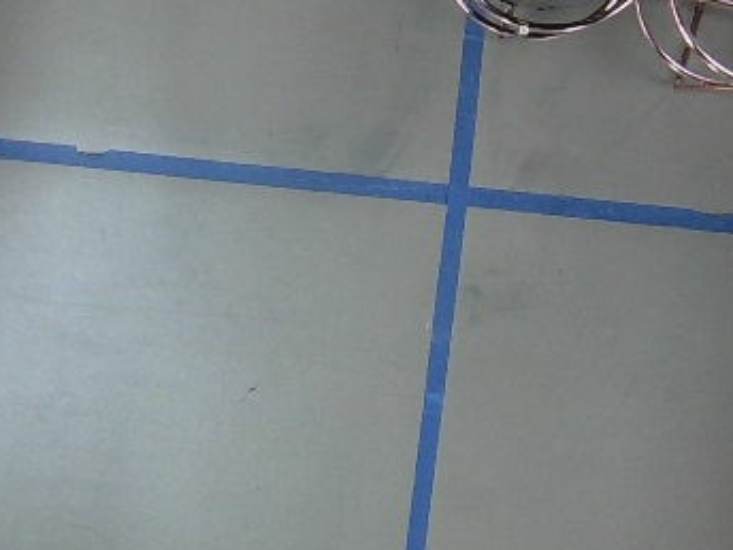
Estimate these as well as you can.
1. Please tell me the depth of the surface at (x=559, y=86) as seen from the camera. In inches, please.
18.5 inches
2. Depth of the surface at (x=292, y=88) from the viewer in inches?
18.8 inches
3. Along the viewing direction, how far away is the surface at (x=399, y=455) in inches?
20.1 inches
